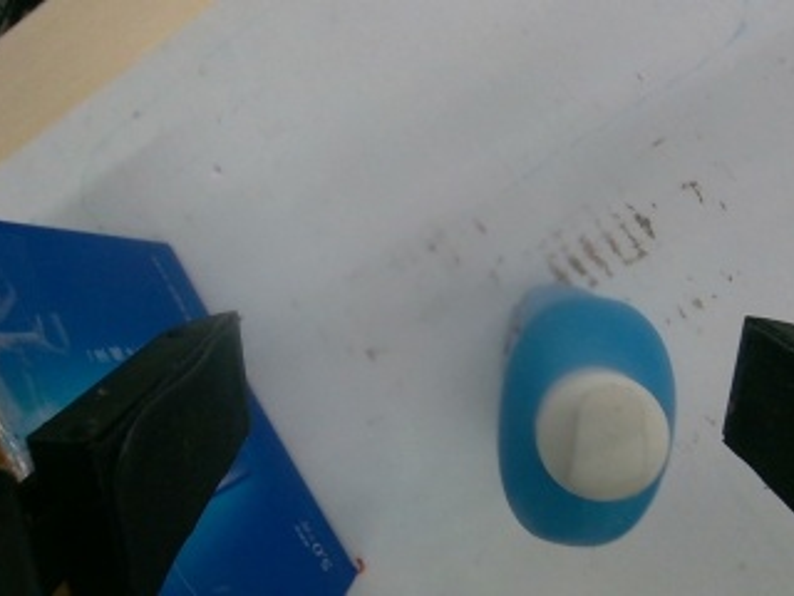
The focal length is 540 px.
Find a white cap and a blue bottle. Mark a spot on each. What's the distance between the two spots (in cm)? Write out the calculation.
White cap: at (601, 428), depth ≈ 13.1 cm
Blue bottle: at (589, 386), depth ≈ 13.4 cm
Difference across the image ≈ 1.0 cm
Depth difference = 13.4 - 13.1 = 0.3 cm
Straight-line distance = sqrt(difference across the image^2 + depth difference^2) = sqrt(1.0^2 + 0.3^2) = 1.0 cm
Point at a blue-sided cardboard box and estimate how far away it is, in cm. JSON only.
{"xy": [48, 301], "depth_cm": 23.3}
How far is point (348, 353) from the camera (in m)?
0.338
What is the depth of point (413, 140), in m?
0.331
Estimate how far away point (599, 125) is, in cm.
31.6
